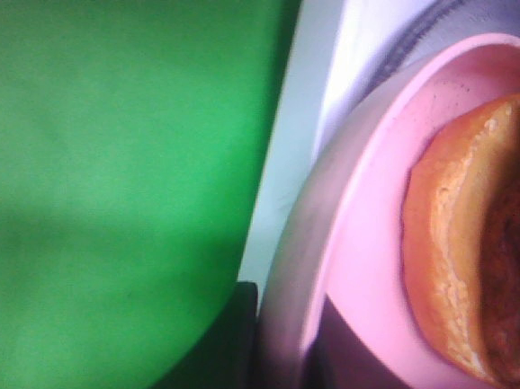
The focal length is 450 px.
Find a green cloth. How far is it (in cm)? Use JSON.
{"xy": [132, 108], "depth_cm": 15.5}
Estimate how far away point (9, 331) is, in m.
0.140
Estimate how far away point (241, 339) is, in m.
0.087
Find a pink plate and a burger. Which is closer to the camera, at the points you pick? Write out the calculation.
Pink plate: at (334, 224), depth ≈ 9.0 cm
Burger: at (482, 211), depth ≈ 14.1 cm
Compare the depths: 9.0 < 14.1
Closer: pink plate
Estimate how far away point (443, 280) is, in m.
0.141
